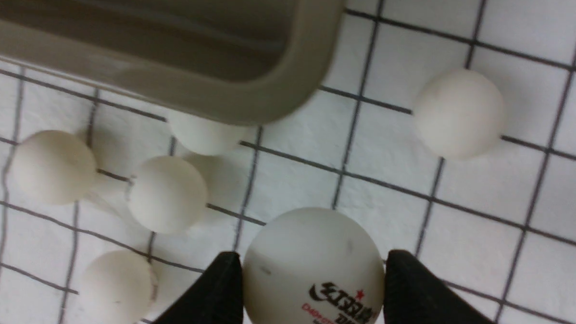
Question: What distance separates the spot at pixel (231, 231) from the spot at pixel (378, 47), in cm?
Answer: ~12.9 cm

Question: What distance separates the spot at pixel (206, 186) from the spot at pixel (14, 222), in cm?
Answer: ~12.7 cm

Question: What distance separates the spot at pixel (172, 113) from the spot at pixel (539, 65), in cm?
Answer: ~18.2 cm

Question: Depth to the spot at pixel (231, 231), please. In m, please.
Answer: 0.250 m from the camera.

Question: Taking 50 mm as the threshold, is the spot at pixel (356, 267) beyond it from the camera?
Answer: Yes.

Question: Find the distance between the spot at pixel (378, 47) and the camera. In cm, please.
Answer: Roughly 22.6 cm from the viewpoint.

